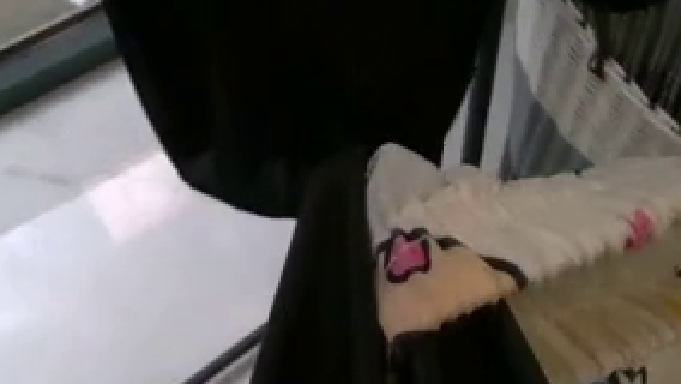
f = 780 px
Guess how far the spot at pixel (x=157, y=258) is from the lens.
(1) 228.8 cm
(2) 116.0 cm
(2) 116.0 cm
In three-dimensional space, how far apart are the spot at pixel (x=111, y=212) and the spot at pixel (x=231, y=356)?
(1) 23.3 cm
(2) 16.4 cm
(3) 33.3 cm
(3) 33.3 cm
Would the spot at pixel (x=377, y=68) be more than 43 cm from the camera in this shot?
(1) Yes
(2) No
(1) Yes
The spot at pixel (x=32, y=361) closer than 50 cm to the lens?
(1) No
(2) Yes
(1) No
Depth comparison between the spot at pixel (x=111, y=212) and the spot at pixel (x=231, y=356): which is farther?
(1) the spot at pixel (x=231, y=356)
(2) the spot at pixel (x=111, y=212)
(2) the spot at pixel (x=111, y=212)
